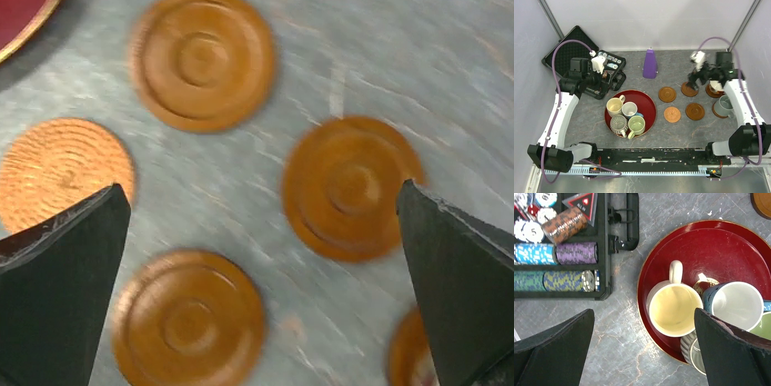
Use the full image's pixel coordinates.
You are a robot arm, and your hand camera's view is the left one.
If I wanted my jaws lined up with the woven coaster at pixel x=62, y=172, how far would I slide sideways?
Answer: left by 146 millimetres
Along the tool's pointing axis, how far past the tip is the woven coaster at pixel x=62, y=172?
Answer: 119 millimetres
